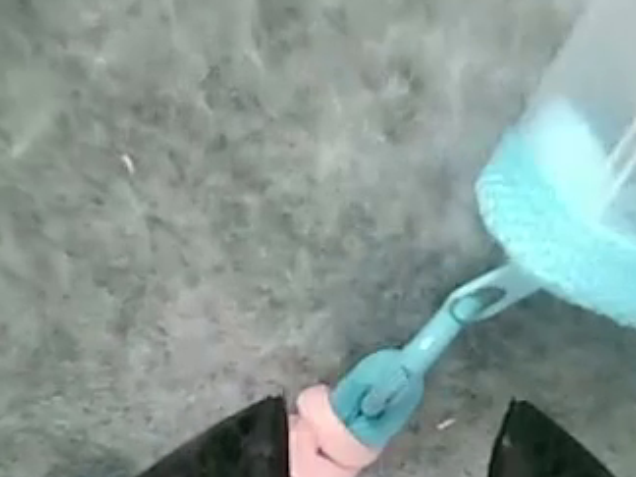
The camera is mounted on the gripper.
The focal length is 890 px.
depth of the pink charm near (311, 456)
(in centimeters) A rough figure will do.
Around 14 centimeters.
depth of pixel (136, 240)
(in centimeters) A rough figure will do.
Around 13 centimeters.
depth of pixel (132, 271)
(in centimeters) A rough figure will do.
Around 13 centimeters.
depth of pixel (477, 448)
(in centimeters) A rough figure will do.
Around 15 centimeters.
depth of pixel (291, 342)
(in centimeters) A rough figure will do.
Around 14 centimeters.
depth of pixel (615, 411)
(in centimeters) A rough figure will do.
Around 14 centimeters.
